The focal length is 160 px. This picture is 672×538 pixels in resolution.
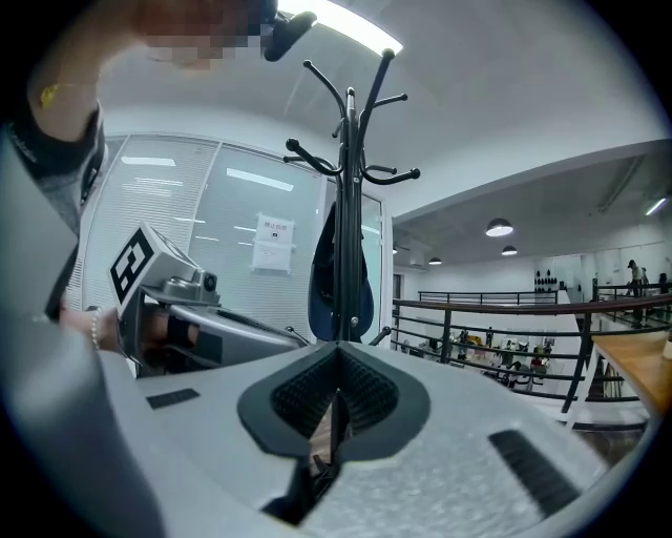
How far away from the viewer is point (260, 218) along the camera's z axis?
128.2 centimetres

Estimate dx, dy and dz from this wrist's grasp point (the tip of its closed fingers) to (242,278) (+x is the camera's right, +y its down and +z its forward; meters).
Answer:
(-0.778, 0.058, 1.058)

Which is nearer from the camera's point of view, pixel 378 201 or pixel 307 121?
pixel 307 121

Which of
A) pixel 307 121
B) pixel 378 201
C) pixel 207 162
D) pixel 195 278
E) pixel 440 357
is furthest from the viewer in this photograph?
pixel 378 201

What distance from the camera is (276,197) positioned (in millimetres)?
1370

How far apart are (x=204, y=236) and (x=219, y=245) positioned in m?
0.149

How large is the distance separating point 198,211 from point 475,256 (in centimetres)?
678.8

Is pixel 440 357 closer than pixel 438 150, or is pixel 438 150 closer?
pixel 440 357

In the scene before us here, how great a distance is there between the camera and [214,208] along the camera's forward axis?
1077mm

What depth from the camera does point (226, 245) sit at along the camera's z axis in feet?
3.663

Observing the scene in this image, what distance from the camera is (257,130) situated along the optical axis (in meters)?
1.287

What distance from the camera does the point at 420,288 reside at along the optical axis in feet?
19.531

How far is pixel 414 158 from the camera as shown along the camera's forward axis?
196.1cm

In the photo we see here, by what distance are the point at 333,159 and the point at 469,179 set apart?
1610mm

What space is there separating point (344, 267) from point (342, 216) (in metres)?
0.093

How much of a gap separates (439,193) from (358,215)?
1961 mm

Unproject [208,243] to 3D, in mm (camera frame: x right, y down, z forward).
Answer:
(-1034, -175, 1042)

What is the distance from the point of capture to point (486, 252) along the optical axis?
4.141 m

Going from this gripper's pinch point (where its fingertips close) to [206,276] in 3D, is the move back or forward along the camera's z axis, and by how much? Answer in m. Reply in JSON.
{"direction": "forward", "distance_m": 0.029}

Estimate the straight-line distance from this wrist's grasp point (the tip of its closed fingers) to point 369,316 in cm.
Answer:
21.2

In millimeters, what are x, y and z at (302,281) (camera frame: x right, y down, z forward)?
(-334, 146, 1441)

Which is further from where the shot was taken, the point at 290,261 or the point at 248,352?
the point at 290,261

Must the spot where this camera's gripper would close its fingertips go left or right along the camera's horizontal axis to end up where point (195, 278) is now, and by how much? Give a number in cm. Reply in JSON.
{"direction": "left", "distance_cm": 13.9}

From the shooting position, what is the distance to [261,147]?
1.290 m

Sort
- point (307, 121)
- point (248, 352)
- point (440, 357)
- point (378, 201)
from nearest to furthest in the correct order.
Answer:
point (248, 352)
point (440, 357)
point (307, 121)
point (378, 201)

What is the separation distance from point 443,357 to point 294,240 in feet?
6.464

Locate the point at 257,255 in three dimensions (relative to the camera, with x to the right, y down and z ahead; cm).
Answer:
(-68.2, -7.9, 124.5)
